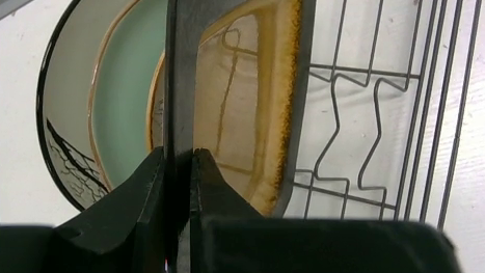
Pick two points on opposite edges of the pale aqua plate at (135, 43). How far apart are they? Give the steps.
Real size ≈ 12.3 cm
Opposite edges: (110, 185), (138, 0)
Size in the image = √((138 − 110)² + (185 − 0)²) = 187 px
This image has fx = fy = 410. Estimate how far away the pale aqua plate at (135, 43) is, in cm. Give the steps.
Depth = focal length × real size / size in the image = 410 × 12.3 / 187 = 27.0 cm
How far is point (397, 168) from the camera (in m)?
0.346
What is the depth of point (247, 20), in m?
0.185
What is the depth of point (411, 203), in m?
0.338
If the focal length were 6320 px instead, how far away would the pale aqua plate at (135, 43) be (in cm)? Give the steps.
Depth = focal length × real size / size in the image = 6320 × 12.3 / 187 = 415.7 cm
